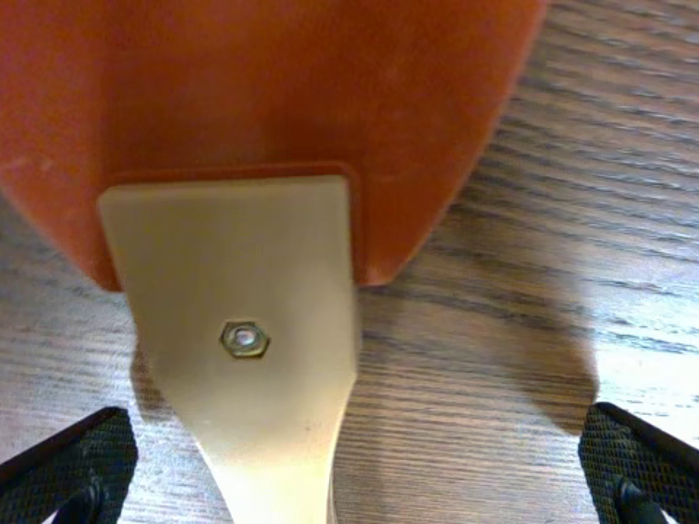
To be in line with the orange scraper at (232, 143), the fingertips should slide 1.6cm to the left.
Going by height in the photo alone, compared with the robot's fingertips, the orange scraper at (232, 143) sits higher.
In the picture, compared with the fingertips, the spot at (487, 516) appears lower.
